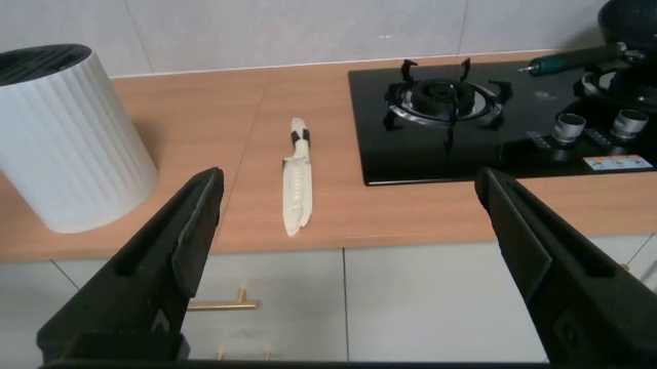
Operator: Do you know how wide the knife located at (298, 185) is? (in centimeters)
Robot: The knife located at (298, 185): about 3.9 cm.
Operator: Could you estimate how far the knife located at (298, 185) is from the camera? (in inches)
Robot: 17.3 in.
